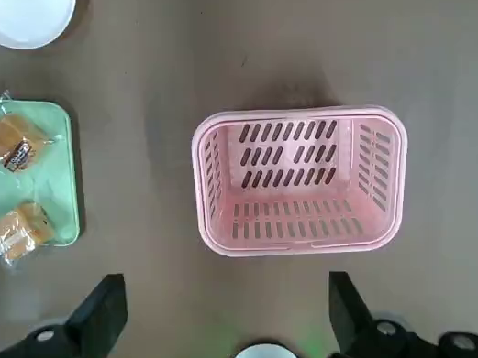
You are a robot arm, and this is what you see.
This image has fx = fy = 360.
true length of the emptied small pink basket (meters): 0.272
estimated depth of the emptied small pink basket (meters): 0.621
